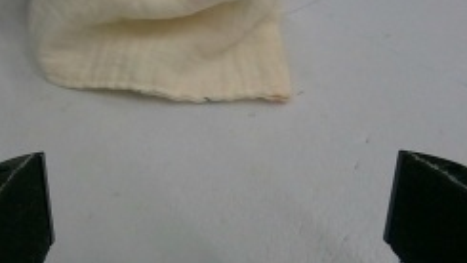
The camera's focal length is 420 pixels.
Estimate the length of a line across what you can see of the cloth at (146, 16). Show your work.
Real span ≈ 15.2 cm
Opposite edges: (29, 16), (279, 16)
Apparent span = 279 − 29 = 250 px
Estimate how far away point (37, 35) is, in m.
0.223
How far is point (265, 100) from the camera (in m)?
0.216
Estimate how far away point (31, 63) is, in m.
0.233
